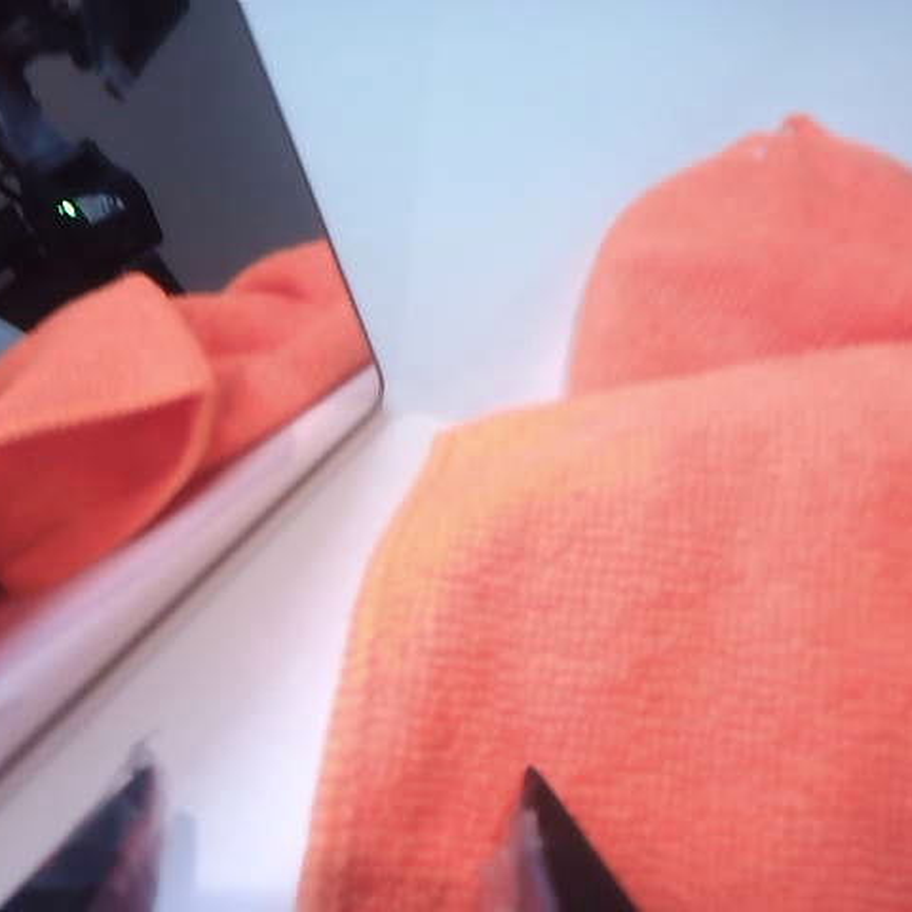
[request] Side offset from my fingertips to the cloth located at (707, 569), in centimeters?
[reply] right: 4.6 centimeters
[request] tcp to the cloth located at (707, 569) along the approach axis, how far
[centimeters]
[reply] 2.6 centimeters
